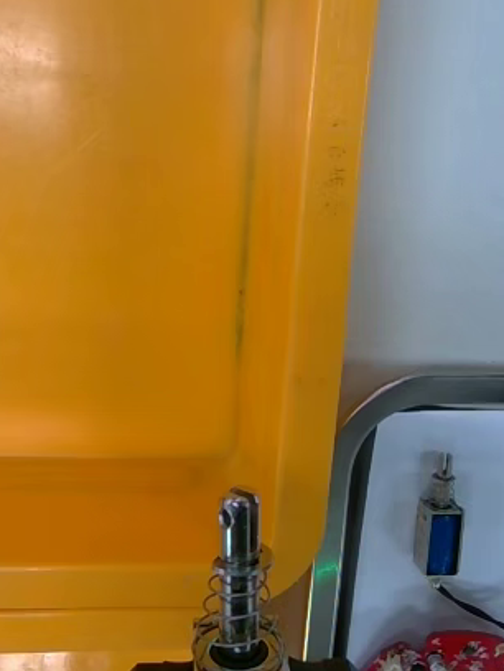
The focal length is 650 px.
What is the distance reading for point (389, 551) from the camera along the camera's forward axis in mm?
274

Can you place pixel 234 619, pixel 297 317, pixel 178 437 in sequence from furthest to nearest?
pixel 178 437
pixel 297 317
pixel 234 619

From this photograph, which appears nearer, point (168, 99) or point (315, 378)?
point (315, 378)

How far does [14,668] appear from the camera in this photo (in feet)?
0.87

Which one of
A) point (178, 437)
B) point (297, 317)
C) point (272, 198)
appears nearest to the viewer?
point (297, 317)

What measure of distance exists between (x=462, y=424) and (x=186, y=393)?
113 millimetres

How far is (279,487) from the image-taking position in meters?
0.19

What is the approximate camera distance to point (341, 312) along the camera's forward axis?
0.18 m

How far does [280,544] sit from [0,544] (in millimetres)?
86

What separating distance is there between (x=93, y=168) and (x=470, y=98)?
0.444 ft

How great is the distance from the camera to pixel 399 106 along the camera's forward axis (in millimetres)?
233

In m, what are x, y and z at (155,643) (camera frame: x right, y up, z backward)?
(-0.030, -0.096, -0.196)

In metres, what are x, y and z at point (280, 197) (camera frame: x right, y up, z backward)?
(0.008, 0.040, -0.191)

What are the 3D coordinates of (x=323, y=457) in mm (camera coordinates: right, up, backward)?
(21, -36, -187)

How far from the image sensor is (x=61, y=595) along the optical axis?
18.9 cm

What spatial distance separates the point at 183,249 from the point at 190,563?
0.11m

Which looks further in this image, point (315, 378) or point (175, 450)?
point (175, 450)

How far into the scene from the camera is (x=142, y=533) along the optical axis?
20.6 cm

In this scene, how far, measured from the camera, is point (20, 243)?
22.5cm

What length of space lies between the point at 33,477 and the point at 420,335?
157mm

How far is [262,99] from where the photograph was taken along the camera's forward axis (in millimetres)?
222

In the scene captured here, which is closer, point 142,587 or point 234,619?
point 234,619

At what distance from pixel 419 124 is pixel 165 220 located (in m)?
0.10
